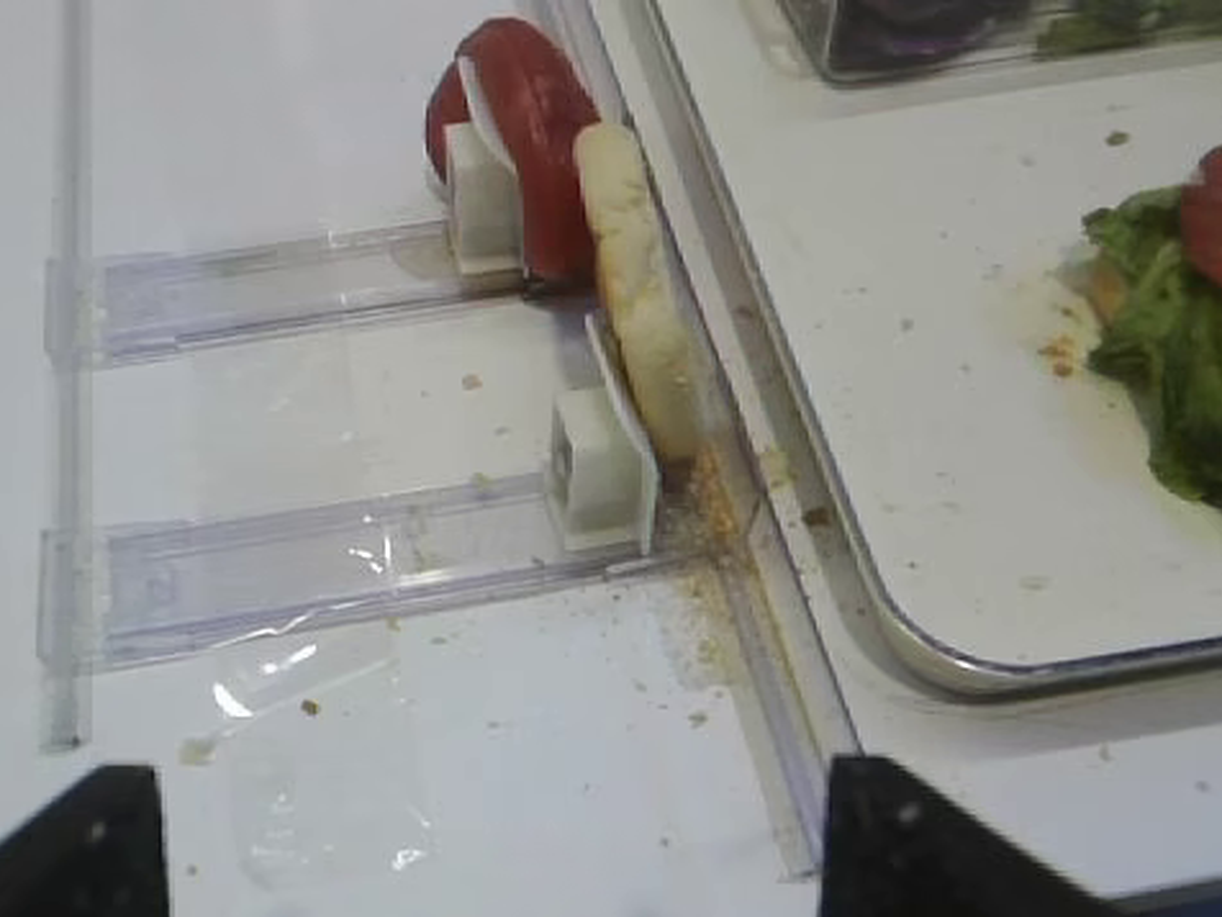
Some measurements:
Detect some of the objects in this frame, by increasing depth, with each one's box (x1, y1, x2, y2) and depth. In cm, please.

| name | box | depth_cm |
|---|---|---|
| bread bun | [575, 123, 703, 473] | 27.8 |
| white plastic block | [547, 316, 660, 555] | 29.9 |
| red tomato slice | [426, 18, 598, 285] | 34.3 |
| white plastic block | [447, 123, 521, 275] | 35.3 |
| clear plastic container | [41, 0, 824, 881] | 35.5 |
| bread bun | [1083, 257, 1130, 324] | 35.7 |

